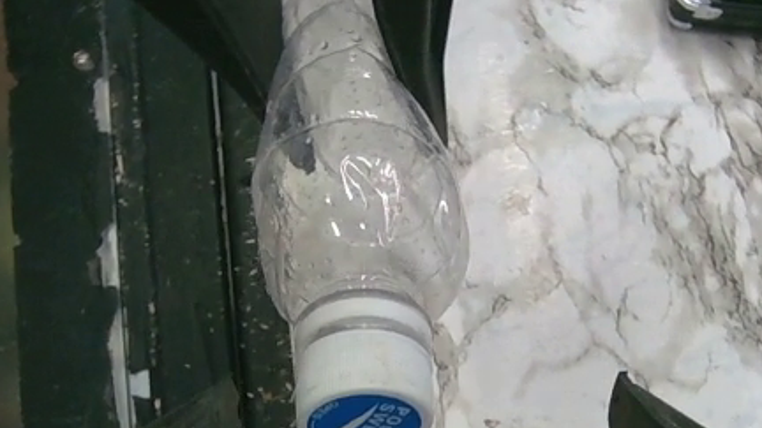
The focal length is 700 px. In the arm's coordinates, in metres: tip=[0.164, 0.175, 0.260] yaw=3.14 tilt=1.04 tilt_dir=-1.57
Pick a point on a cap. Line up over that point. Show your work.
Cap: pixel (364, 346)
Spot straight below the gripper: (424, 401)
Error right in the picture ≈ -0.012 m
Error up in the picture ≈ 0.011 m
Picture right, in the arm's axes = (cos(yaw), sin(yaw)) = (cos(3.14), sin(3.14)) = (-1.000, 0.002)
Picture up, in the arm's axes = (-sin(yaw), cos(yaw)) = (-0.002, -1.000)
Move = error right × picture right + error up × picture up = -0.012 × (-1.000, 0.002) + 0.011 × (-0.002, -1.000) = (0.012, -0.011) m
New position = tip + move = (0.164, 0.175) + (0.012, -0.011) = (0.176, 0.164) m
Distance to move = √(0.012² + (-0.011)²) = 0.016 m
Lined up to begin with (within 0.02 m)? 0.016 < 0.02, so yes
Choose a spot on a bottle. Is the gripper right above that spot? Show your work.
Bottle: pixel (355, 196)
Spot straight below the gripper: (424, 401)
Error right in the picture ≈ -0.016 m
Error up in the picture ≈ 0.047 m
Picture right, in the arm's axes = (cos(yaw), sin(yaw)) = (cos(3.14), sin(3.14)) = (-1.000, 0.002)
Picture up, in the arm's axes = (-sin(yaw), cos(yaw)) = (-0.002, -1.000)
Move = error right × picture right + error up × picture up = -0.016 × (-1.000, 0.002) + 0.047 × (-0.002, -1.000) = (0.016, -0.047) m
New position = tip + move = (0.164, 0.175) + (0.016, -0.047) = (0.180, 0.128) m
Distance to move = √(0.016² + (-0.047)²) = 0.050 m
Lined up (within 0.02 m)? 0.050 ≥ 0.02, so no
